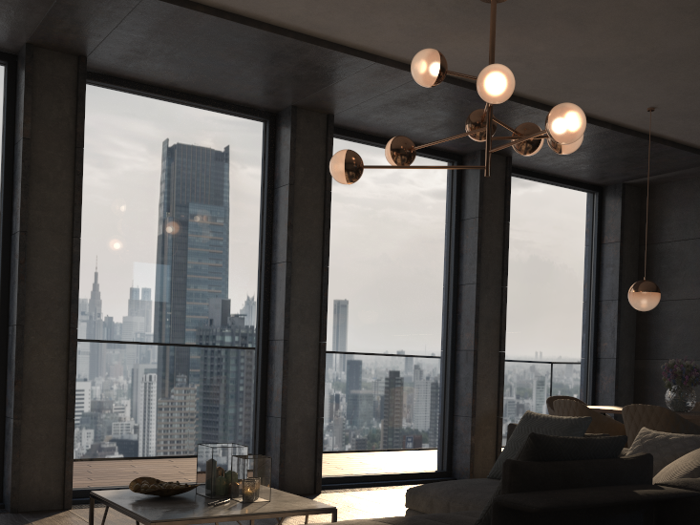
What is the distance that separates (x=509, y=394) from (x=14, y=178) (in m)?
4.75

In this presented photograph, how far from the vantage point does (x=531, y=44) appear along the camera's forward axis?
5.42 meters

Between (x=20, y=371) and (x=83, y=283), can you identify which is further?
(x=83, y=283)

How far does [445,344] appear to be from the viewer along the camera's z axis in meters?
7.70

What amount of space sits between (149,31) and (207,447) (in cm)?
265

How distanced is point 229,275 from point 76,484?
6.27 ft

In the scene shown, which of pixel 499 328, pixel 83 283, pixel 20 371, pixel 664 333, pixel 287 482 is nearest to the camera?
pixel 20 371

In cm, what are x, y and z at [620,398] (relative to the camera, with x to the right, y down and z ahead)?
(280, 140, 852)

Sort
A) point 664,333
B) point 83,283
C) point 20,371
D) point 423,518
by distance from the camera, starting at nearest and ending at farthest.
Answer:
point 423,518 < point 20,371 < point 83,283 < point 664,333

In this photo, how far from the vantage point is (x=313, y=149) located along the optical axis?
6.82 meters

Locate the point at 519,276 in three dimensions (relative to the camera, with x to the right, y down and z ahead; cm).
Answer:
(167, 13, 825)

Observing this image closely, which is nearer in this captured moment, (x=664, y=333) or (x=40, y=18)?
(x=40, y=18)

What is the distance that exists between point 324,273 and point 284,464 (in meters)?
1.53

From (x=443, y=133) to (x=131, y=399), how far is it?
3352mm

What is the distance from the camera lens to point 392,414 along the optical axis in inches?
288

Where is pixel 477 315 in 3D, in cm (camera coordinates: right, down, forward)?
(114, 47, 754)

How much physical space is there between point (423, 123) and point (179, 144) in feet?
6.40

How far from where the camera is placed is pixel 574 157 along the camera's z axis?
308 inches

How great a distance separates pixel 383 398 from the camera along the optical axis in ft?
23.9

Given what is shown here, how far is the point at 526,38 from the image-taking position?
210 inches

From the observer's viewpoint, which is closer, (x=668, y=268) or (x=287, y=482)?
(x=287, y=482)

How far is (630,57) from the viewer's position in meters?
5.55

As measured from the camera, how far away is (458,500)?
4.29 meters
